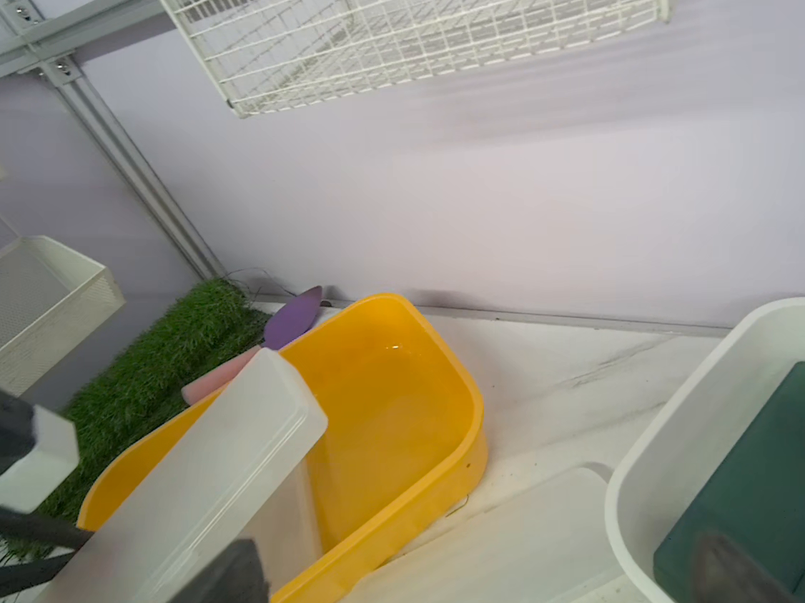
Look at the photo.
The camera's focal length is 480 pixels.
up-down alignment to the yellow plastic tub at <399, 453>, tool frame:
Down: 25.3 centimeters
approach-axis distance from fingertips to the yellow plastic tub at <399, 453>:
28.6 centimeters
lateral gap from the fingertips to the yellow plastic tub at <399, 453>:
Left: 7.0 centimeters
